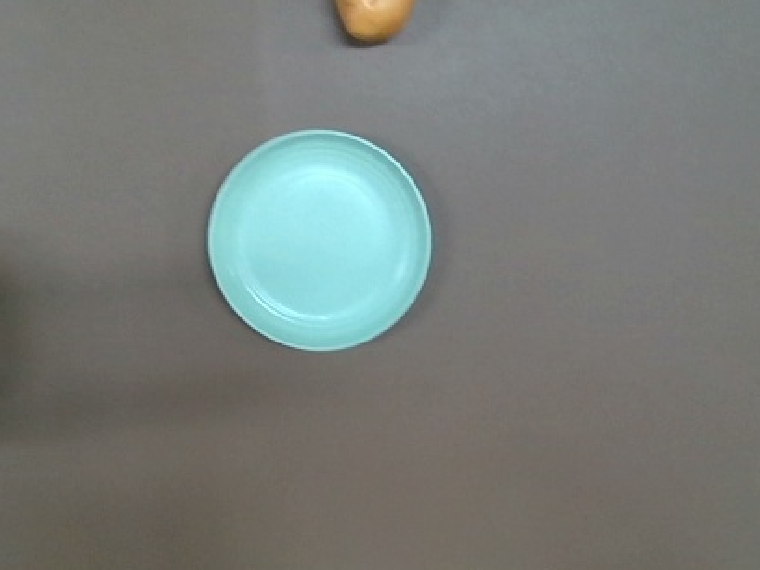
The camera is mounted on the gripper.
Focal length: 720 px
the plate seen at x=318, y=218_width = 19.8 centimeters
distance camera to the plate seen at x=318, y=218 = 65.2 centimeters
